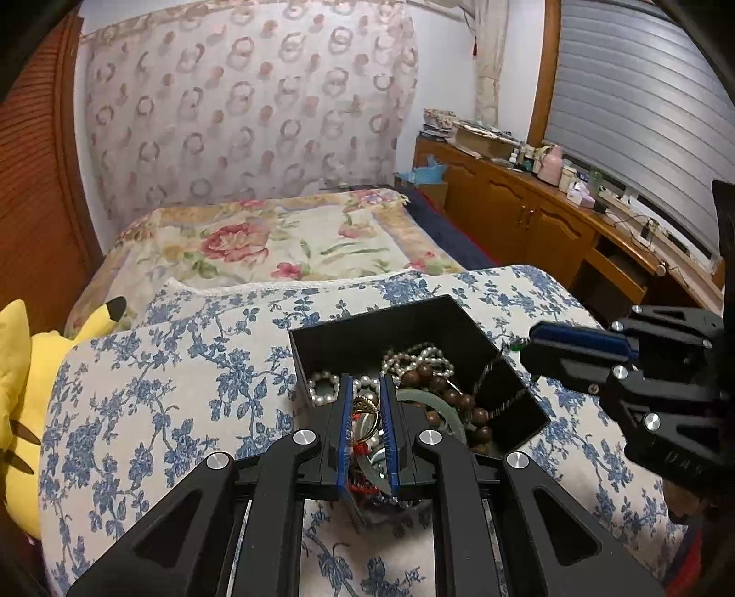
is pixel (435, 286) further away than 0.2 m from cam Answer: yep
Let me know the depth of pixel (438, 87). Answer: about 1.61 m
Pixel (527, 111) to pixel (155, 267), how far? Answer: about 2.22 m
Which is the more distant of pixel (527, 111) and pixel (154, 137)? Answer: pixel (527, 111)
From where this photo was taken, how far away is pixel (524, 208)? Answer: about 1.24 m
How far does the camera sit from pixel (155, 267)? Answer: about 0.72 m
I want to know how far pixel (333, 122) is from the camera. Answer: about 1.60 m
